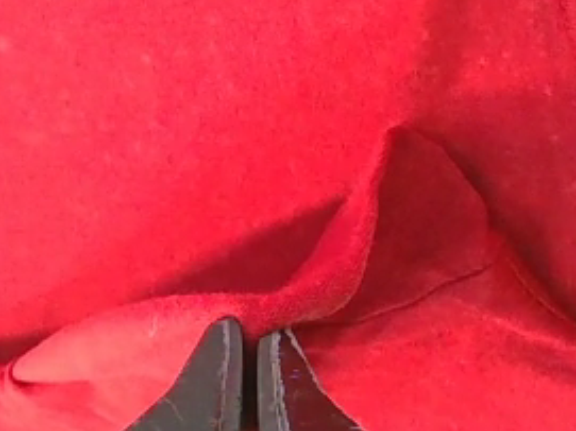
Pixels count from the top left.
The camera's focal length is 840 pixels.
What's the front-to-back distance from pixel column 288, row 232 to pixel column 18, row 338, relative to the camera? 106 millimeters
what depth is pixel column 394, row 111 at 230 millimeters
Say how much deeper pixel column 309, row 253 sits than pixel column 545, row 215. 45 millimeters
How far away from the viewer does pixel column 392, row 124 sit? 232 millimeters
